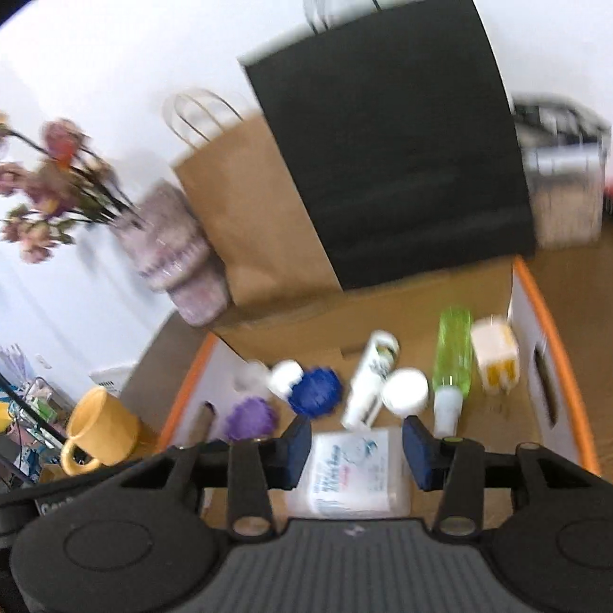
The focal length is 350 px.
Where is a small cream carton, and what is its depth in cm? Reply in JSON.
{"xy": [494, 360], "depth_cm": 25.3}
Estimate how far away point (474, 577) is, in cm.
4.2
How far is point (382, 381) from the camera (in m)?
0.311
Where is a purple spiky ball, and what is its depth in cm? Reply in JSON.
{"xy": [252, 417], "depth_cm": 33.3}
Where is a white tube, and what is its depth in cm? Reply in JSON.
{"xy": [372, 377], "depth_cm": 30.9}
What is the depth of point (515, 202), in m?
0.339
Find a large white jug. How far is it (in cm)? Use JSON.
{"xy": [355, 471], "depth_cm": 22.5}
